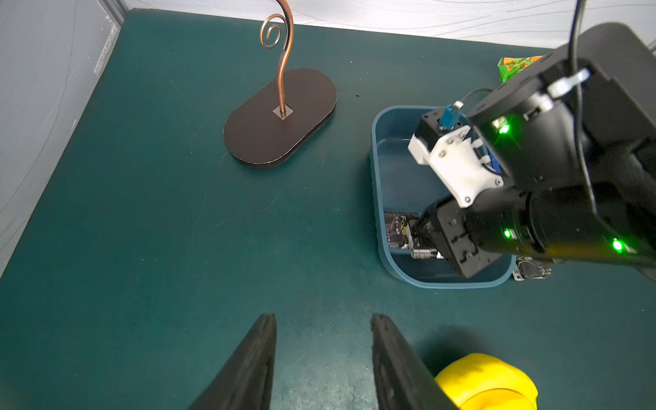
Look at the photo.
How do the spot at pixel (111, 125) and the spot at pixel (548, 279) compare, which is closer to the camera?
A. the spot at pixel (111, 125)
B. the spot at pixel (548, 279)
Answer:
B
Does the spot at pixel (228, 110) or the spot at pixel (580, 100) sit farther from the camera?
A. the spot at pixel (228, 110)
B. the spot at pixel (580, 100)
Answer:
A
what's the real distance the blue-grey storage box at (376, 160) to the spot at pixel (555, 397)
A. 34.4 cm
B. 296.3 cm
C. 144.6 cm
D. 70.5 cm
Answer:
A
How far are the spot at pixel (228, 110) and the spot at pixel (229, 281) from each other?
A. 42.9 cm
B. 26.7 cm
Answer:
B
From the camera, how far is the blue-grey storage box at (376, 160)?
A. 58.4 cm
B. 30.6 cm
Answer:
B
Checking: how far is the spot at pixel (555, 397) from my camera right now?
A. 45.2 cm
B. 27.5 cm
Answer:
B
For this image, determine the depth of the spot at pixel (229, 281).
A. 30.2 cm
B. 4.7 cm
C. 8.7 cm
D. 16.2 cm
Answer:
A
